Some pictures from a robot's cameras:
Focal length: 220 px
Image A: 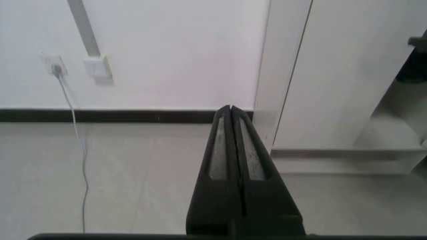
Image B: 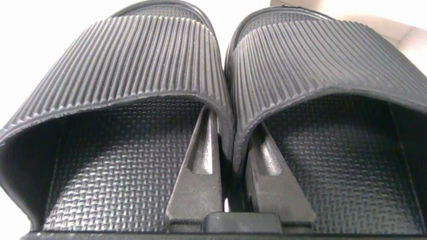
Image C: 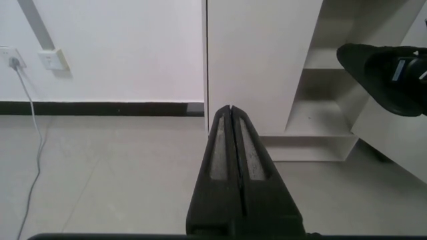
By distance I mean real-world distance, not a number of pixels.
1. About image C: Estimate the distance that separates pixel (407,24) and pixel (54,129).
Roughly 43.1 inches.
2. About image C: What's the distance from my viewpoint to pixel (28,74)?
That's 29.8 inches.
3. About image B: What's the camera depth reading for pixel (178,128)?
Its depth is about 4.9 inches.
